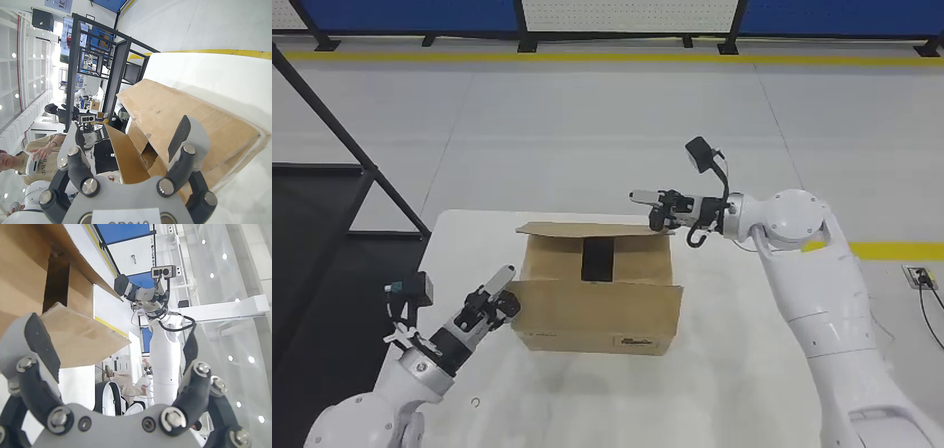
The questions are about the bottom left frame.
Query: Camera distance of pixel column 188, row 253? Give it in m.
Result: Approximately 5.668 meters.
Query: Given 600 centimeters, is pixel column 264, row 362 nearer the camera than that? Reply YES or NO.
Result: YES.
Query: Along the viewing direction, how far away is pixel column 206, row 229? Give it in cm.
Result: Approximately 482.7 centimeters.
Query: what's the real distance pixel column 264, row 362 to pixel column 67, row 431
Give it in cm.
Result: Approximately 570.6 centimeters.
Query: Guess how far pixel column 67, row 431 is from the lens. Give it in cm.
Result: Approximately 5.8 centimeters.
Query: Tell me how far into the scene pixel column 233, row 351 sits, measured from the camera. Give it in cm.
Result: Approximately 554.7 centimeters.
